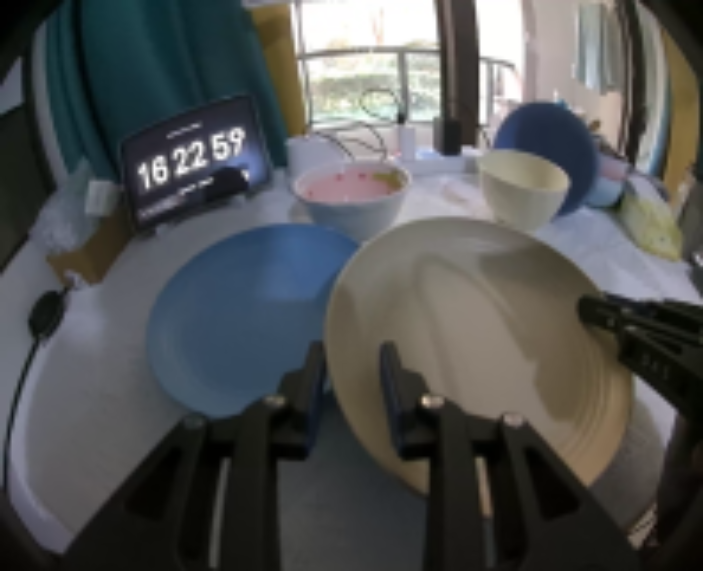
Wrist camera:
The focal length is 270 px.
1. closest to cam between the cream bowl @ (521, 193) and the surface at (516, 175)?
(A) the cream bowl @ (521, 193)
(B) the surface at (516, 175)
A
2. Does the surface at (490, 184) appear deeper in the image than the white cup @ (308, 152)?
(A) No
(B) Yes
A
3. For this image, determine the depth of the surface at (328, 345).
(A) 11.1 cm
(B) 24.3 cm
A
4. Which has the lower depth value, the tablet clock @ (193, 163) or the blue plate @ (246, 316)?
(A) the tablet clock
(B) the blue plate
B
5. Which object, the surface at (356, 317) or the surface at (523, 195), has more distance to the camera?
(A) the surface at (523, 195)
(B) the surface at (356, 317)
A
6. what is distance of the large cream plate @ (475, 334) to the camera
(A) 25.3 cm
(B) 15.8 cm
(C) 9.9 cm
B
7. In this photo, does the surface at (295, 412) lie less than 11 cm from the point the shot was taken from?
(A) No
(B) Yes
B
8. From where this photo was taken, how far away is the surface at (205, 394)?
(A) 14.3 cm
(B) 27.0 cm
A
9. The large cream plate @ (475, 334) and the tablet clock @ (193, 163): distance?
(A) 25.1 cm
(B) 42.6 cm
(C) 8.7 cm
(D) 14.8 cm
B
